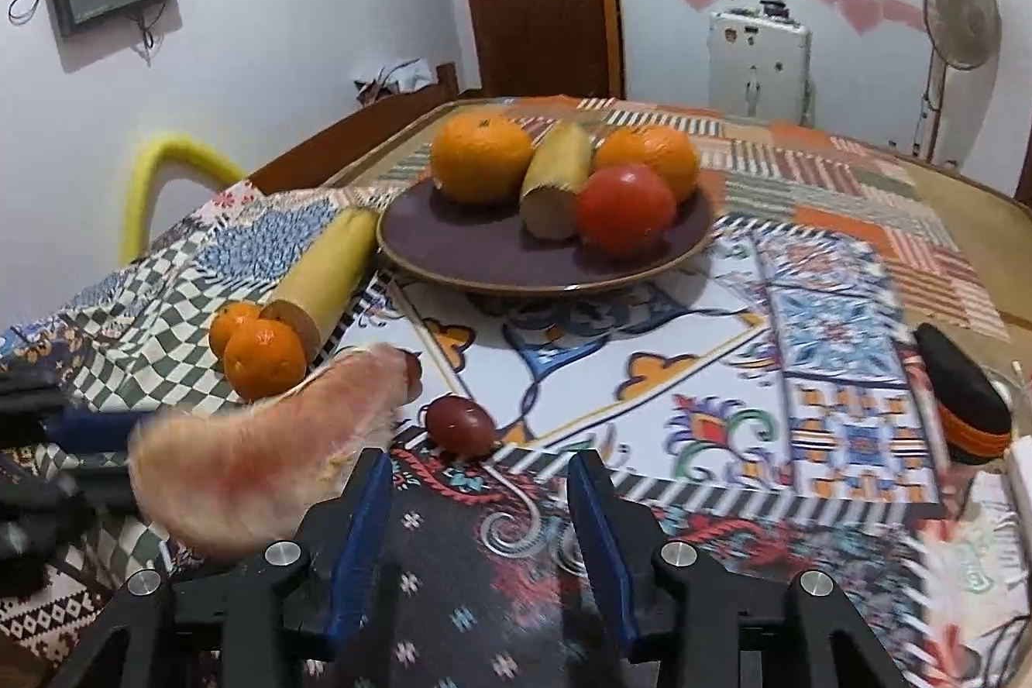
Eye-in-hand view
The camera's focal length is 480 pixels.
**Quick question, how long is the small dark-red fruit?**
Approximately 3 centimetres.

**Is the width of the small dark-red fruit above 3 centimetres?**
No.

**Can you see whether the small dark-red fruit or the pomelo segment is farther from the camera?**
The farther one is the small dark-red fruit.

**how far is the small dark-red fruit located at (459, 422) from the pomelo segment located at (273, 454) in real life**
About 6 centimetres, straight-line.

